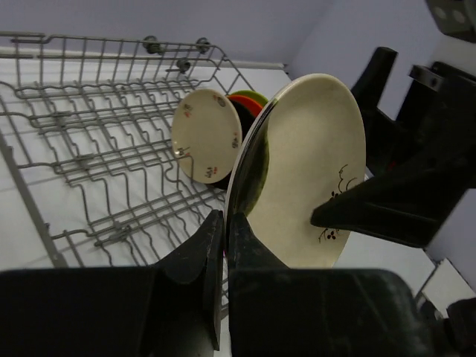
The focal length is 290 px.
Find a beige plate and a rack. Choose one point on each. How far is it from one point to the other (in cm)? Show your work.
Beige plate: pixel (205, 124), depth ~ 47.2 cm
Rack: pixel (88, 103), depth ~ 47.4 cm
Difference in the image plane ~ 19.7 cm
Depth difference = 47.4 - 47.2 = 0.2 cm
Total distance = sqrt(difference in the image plane**2 + depth difference**2) = sqrt(19.7**2 + 0.2**2) = 19.7 cm
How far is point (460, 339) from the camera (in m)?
0.466
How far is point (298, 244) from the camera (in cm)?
20.2
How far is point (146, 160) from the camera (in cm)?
47.6
